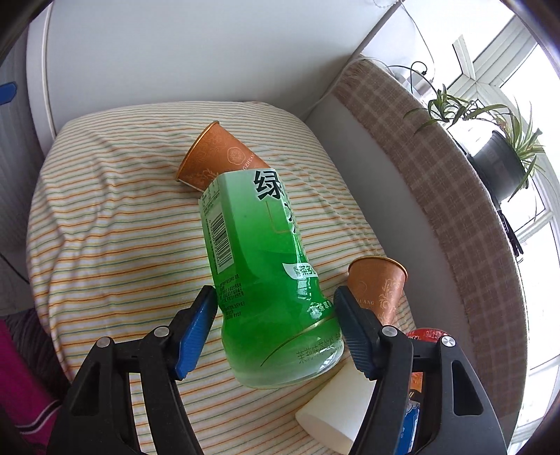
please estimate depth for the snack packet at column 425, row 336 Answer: 18.5 centimeters.
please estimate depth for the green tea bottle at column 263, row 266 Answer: 9.8 centimeters.
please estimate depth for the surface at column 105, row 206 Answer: 15.6 centimeters.
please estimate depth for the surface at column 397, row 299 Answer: 18.6 centimeters.
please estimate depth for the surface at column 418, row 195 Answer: 33.2 centimeters.
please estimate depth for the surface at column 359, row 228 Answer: 30.5 centimeters.
